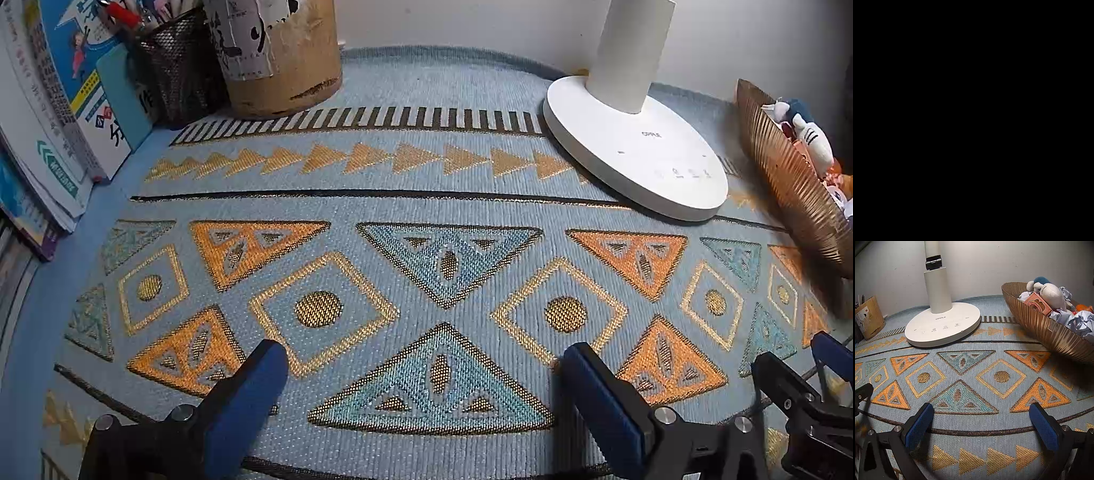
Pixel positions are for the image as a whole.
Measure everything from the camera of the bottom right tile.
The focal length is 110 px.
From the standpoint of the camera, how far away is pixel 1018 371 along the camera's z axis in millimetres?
137

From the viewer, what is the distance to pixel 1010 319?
223 millimetres

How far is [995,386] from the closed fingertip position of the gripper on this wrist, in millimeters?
24

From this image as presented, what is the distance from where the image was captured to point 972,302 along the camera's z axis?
275mm

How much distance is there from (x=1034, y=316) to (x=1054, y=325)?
2.5 centimetres

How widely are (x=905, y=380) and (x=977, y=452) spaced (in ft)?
0.425

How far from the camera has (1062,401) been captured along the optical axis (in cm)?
10.3

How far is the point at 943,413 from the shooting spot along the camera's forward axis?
107mm

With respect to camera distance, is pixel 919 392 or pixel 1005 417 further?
pixel 919 392

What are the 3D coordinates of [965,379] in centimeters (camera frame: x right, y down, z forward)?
(-1.0, 2.3, 13.4)

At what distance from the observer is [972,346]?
0.170 metres

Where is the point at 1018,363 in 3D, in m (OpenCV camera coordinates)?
(0.059, 0.004, 0.145)

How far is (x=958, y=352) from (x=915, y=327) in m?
0.111

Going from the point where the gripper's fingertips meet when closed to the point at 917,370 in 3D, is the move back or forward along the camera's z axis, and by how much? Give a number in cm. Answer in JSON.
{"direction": "forward", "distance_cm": 2.2}

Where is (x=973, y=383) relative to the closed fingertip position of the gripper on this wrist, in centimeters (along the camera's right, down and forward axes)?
(-0.9, -2.2, 0.4)

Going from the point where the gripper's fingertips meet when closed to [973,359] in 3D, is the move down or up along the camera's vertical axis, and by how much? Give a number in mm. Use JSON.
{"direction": "up", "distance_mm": 50}

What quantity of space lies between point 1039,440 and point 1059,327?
0.377ft

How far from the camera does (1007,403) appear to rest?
0.111 meters

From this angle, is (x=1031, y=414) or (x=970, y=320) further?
(x=970, y=320)

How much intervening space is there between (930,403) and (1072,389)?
0.183m

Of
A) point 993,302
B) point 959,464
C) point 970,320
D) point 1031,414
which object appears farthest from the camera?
point 993,302

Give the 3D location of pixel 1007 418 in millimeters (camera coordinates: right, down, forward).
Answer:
(33, 58, 100)

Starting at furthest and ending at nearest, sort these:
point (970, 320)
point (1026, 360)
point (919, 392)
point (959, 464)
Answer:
point (970, 320)
point (1026, 360)
point (919, 392)
point (959, 464)

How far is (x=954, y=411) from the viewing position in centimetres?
10.9

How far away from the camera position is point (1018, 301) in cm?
11.2

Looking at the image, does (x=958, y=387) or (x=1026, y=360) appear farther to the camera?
(x=1026, y=360)

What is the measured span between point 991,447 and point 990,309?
26.6cm
